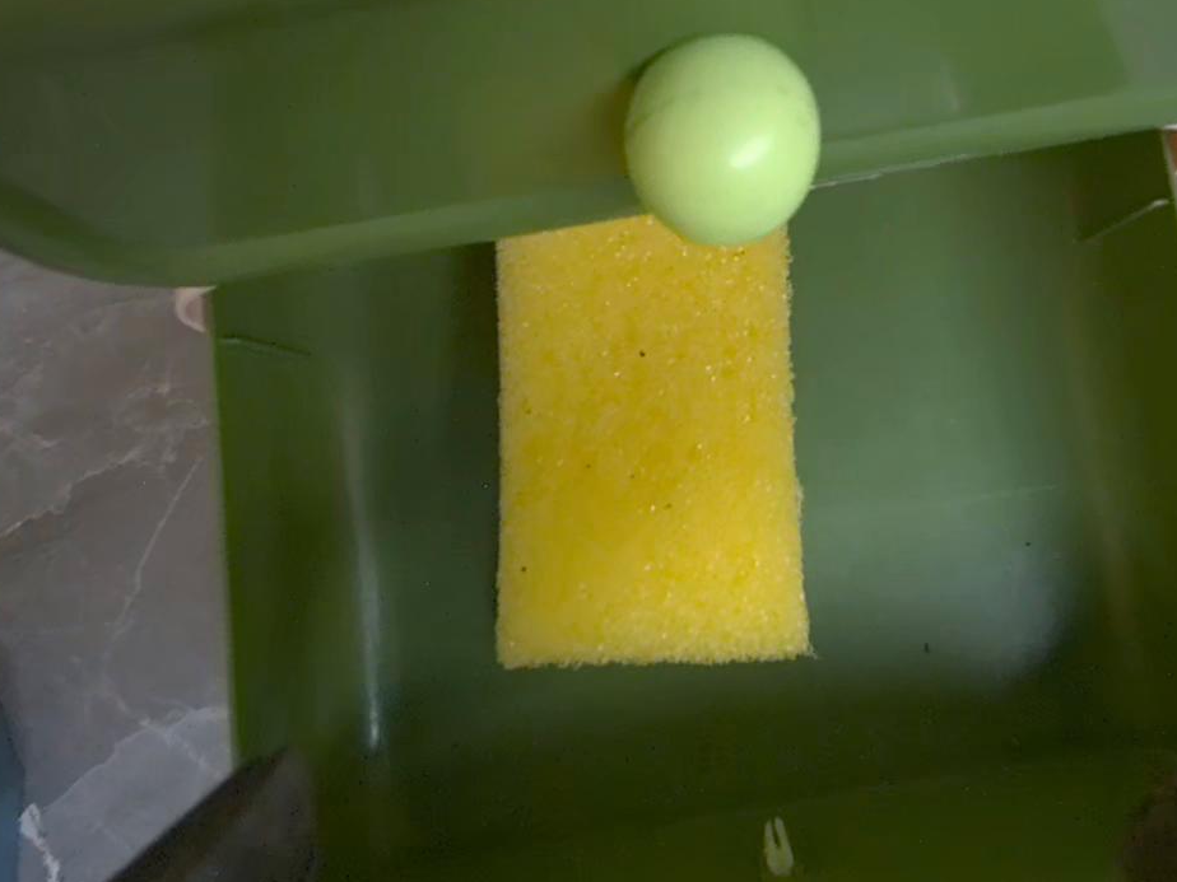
Input: how far and which way, in camera directions (left/right, up/down, forward/back), is the pale green knob located at (x=725, y=121) from the yellow sponge located at (x=649, y=434)? In millimeters, please.
Output: Right: 14 mm / up: 44 mm / back: 97 mm.
Input: Do you think the pale green knob located at (x=725, y=121) is narrow enough for the gripper fingers if they open to 9.6 mm?
Output: Nope.
